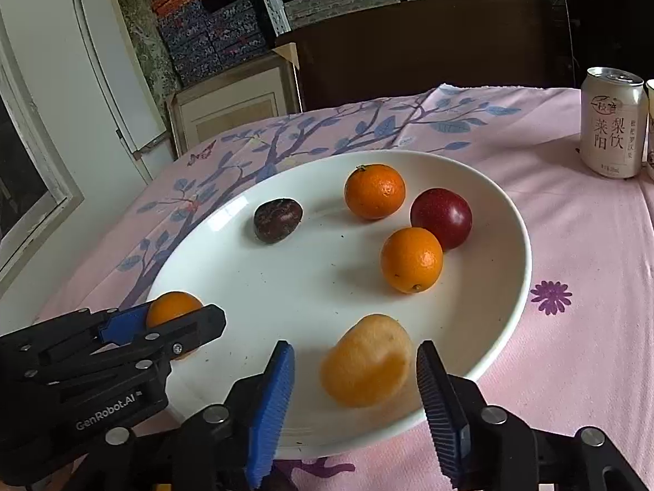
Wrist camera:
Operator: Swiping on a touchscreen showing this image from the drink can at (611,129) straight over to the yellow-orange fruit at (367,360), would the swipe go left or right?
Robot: left
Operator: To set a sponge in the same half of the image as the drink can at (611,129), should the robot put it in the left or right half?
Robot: right
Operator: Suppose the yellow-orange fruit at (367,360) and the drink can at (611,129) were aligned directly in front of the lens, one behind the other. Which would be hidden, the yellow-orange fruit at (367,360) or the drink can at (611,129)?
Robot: the drink can
